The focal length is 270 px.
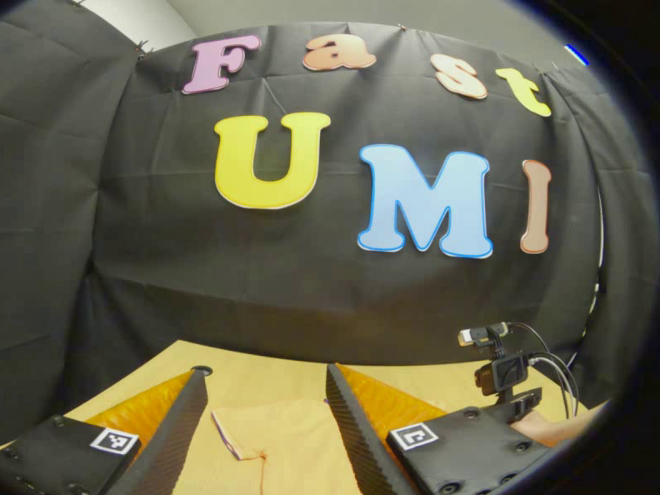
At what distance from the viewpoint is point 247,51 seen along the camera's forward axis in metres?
0.763

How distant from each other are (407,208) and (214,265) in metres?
0.585

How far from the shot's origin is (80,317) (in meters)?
0.656

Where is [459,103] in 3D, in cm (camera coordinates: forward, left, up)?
(73.4, -50.1, 56.0)

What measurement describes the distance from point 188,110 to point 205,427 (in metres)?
1.091

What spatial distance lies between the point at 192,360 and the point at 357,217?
0.646 m

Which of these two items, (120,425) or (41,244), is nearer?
(120,425)

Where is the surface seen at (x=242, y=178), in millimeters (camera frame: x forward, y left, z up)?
(742, 252, 237)

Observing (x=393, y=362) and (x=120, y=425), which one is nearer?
(x=120, y=425)

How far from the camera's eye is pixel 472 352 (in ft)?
2.411

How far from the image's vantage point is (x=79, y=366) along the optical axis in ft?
1.980

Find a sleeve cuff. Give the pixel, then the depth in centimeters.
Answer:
(231, 438), 33.3 centimeters

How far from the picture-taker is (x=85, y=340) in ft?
2.163

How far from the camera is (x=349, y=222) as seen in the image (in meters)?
0.738

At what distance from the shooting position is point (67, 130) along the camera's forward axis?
0.562 metres

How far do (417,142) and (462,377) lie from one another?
0.793m

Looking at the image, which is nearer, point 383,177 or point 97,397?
point 97,397

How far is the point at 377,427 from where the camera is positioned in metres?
0.083
